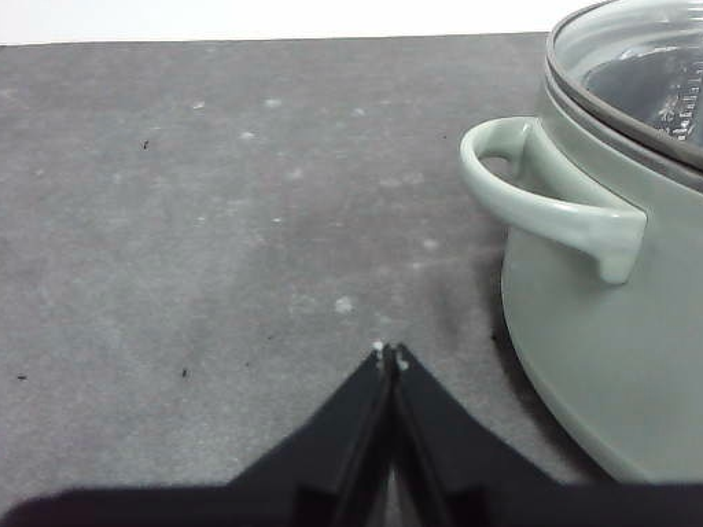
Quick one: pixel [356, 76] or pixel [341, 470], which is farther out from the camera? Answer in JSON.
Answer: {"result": "pixel [356, 76]"}
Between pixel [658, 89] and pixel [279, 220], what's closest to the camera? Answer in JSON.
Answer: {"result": "pixel [658, 89]"}
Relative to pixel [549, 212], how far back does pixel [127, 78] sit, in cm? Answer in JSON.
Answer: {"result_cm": 44.4}
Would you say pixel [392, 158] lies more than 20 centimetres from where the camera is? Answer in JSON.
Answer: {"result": true}
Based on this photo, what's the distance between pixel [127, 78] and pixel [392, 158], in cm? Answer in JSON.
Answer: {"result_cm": 30.8}
